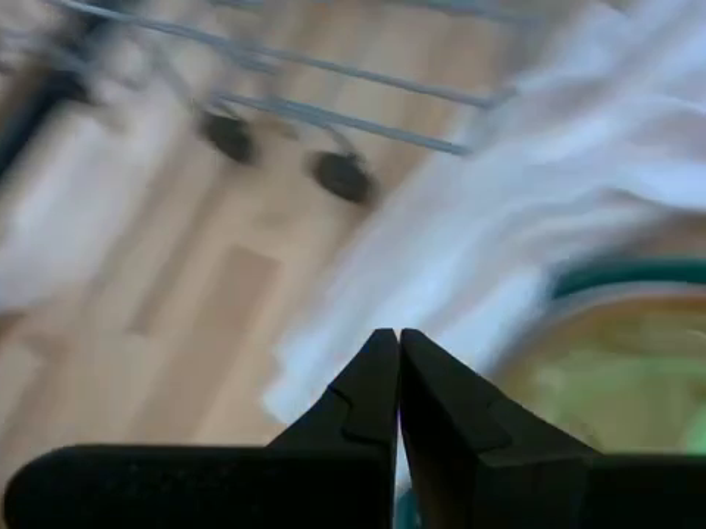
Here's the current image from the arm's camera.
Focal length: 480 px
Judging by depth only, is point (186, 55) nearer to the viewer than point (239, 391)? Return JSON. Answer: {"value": false}
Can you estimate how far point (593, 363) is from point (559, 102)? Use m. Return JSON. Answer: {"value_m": 0.143}
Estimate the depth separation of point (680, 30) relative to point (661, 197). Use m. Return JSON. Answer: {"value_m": 0.038}
